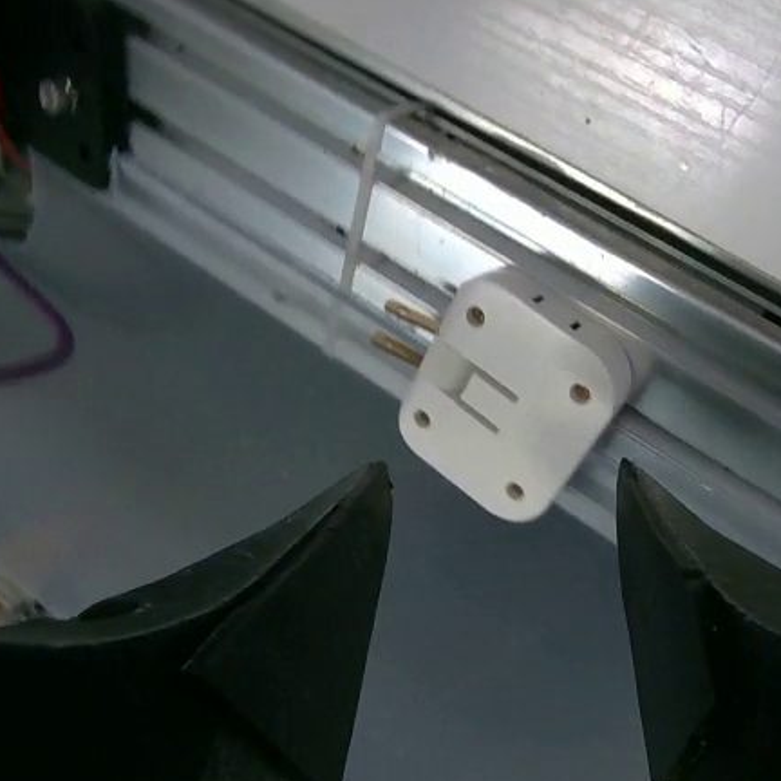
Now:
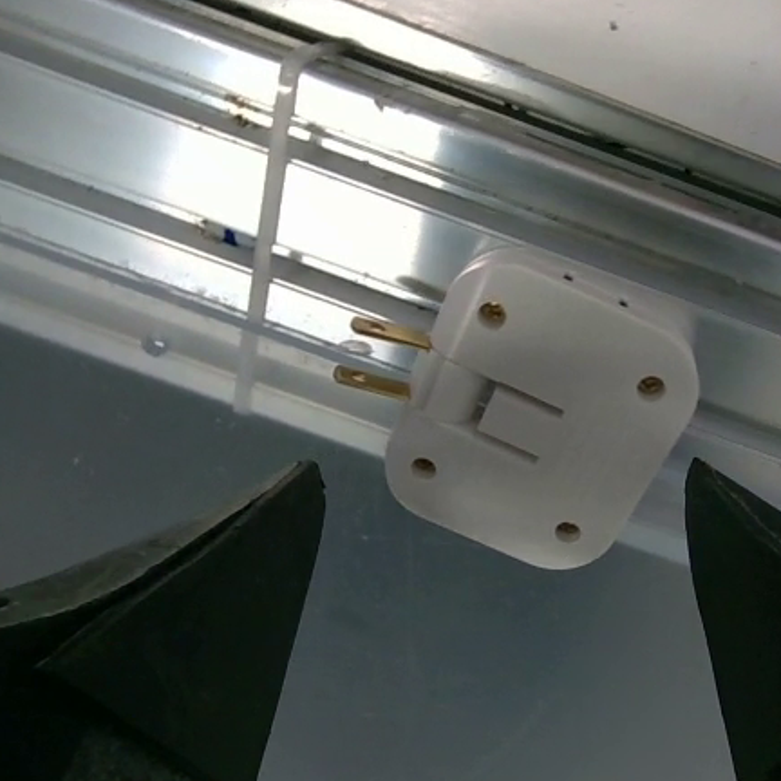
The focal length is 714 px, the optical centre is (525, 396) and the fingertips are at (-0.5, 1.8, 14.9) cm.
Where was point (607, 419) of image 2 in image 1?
[548, 411]
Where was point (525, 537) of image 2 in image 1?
[485, 489]
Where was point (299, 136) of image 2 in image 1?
[389, 166]
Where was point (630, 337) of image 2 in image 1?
[567, 352]
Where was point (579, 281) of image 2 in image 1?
[546, 302]
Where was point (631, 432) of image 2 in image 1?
[565, 425]
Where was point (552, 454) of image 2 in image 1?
[509, 429]
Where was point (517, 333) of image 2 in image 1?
[491, 333]
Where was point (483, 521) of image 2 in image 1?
[458, 470]
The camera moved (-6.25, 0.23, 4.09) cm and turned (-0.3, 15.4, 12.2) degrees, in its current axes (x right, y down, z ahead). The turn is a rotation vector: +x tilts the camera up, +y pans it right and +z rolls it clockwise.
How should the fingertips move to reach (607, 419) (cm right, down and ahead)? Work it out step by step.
Match in image 1: (548, 411)
Lens distortion: small
Without the rotation = (548, 411) rotated by (0.3, -15.4, -12.2) degrees = (357, 423)
Parallax in x = 357 - 607 = -250 px
Pixels from centre = 357 - 525 = -168 px
Depth = (focal length · move right - pixels from centre · move ahead) / parallax = (714 · (-6.25) - (-168) · 4.09) / (-250) = (-4462.5 - (-687.12)) / (-250) = -3775.38 / (-250) = 15.1 cm
Right of the camera = (x - centre x) · depth / focal length = (607 - 525) · 15.1 / 714 = 1.7 cm
Down from the camera = (y - centre y) · depth / focal length = (419 - 396) · 15.1 / 714 = 0.5 cm
Offset = (right, down, depth) - fingertips = (1.7, 0.5, 15.1) - (-0.5, 1.8, 14.9) = (2.2, -1.3, 0.2) cm
Would the fingertips close on that exact spot? maybe
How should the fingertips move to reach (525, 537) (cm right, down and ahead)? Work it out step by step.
Match in image 1: (485, 489)
Lens distortion: small
Without the rotation = (485, 489) rotated by (0.3, -15.4, -12.2) degrees = (308, 517)
Parallax in x = 308 - 525 = -217 px
Pixels from centre = 308 - 525 = -217 px
Depth = (focal length · move right - pixels from centre · move ahead) / parallax = (714 · (-6.25) - (-217) · 4.09) / (-217) = (-4462.5 - (-887.53)) / (-217) = -3574.97 / (-217) = 16.5 cm
Right of the camera = (x - centre x) · depth / focal length = (525 - 525) · 16.5 / 714 = 0.0 cm
Down from the camera = (y - centre y) · depth / focal length = (537 - 396) · 16.5 / 714 = 3.3 cm
Offset = (right, down, depth) - fingertips = (0.0, 3.3, 16.5) - (-0.5, 1.8, 14.9) = (0.5, 1.5, 1.6) cm
Would the fingertips close on that exact spot? no
